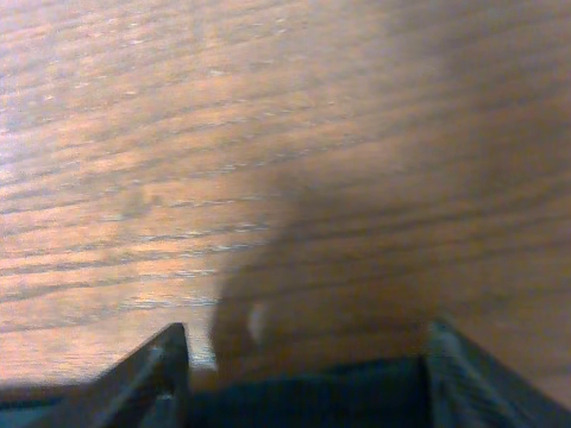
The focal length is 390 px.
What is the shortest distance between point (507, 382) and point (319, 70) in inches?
3.73

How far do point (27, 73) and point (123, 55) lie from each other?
3.8 centimetres

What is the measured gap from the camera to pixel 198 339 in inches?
4.37

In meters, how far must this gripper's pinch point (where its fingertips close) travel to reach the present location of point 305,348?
0.009

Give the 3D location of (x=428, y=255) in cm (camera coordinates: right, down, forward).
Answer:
(3.8, 1.1, 10.1)

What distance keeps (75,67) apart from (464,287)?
0.146m

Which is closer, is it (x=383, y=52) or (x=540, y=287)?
(x=540, y=287)

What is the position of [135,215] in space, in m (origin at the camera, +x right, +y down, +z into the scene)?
(-0.047, 0.001, 0.123)

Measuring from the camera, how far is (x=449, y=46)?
110mm

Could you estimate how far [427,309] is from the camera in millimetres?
99

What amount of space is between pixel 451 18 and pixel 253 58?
6.1 centimetres

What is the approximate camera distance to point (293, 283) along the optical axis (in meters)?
0.108

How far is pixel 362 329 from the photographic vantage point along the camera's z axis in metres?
0.102

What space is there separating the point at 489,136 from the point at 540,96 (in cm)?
1.8

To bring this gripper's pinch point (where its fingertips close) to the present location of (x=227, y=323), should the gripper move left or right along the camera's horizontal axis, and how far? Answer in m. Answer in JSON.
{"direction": "left", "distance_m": 0.021}

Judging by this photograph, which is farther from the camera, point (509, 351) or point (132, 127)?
point (132, 127)

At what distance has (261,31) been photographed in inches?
4.92

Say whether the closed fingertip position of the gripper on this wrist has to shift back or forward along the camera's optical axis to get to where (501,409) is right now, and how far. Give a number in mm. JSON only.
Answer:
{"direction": "back", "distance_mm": 33}

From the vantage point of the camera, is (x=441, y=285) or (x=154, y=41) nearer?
(x=441, y=285)

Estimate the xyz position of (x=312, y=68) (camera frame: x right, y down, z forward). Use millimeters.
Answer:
(8, -45, 119)

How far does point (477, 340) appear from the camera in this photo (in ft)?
0.312

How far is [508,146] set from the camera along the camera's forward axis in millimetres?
102

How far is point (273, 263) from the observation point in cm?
11.0

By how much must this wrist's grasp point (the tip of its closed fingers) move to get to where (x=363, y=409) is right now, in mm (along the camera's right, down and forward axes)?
(15, 15, 2)

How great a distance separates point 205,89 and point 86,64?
1.86 inches
